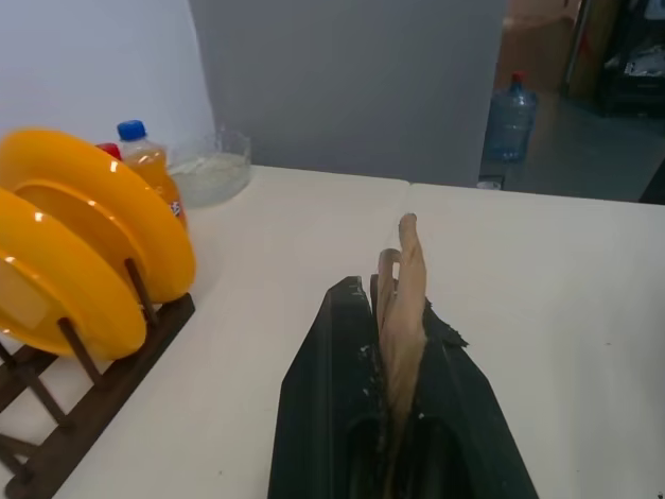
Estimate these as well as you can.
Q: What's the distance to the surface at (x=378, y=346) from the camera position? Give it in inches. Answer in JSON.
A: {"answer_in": 3}
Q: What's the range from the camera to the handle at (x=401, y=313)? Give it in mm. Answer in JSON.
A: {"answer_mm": 74}
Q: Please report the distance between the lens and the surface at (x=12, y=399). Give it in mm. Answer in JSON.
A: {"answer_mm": 341}
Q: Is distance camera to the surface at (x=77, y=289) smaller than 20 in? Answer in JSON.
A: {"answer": true}
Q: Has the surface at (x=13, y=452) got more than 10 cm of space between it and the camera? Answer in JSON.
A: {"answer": true}
